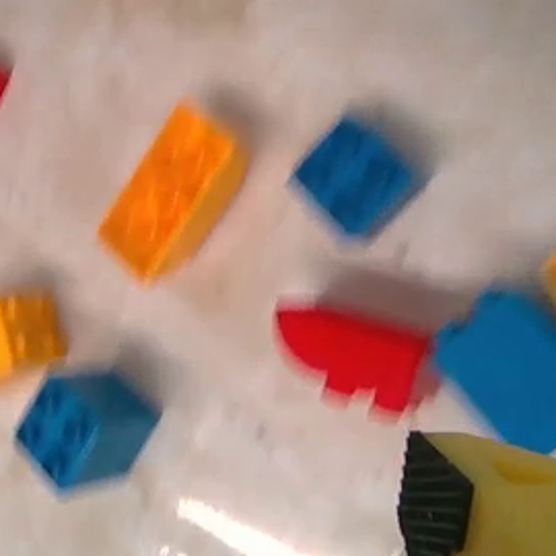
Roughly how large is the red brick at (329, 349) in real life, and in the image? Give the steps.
Real size ≈ 4.4 cm
Edge pixels: (281, 335), (419, 376)
Size in pixels = √((419 - 281)² + (376 - 335)²) = 144 px
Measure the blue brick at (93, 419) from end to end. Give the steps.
Real size ≈ 4.7 cm
Edge pixels: (42, 471), (129, 383)
Size in pixels = √((129 - 42)² + (471 - 383)²) = 124 px
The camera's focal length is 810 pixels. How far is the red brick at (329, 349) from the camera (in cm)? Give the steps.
Depth = focal length · real size / size in pixels = 810 · 4.4 / 144 = 24.8 cm
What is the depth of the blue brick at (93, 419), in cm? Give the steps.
Depth = focal length · real size / size in pixels = 810 · 4.7 / 124 = 30.7 cm
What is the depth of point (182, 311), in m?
0.316
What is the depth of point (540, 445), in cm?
21.2
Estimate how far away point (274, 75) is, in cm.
30.9
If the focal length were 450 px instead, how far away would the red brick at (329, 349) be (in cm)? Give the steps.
Depth = focal length · real size / size in pixels = 450 · 4.4 / 144 = 13.8 cm
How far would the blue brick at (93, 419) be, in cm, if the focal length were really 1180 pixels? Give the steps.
Depth = focal length · real size / size in pixels = 1180 · 4.7 / 124 = 44.7 cm
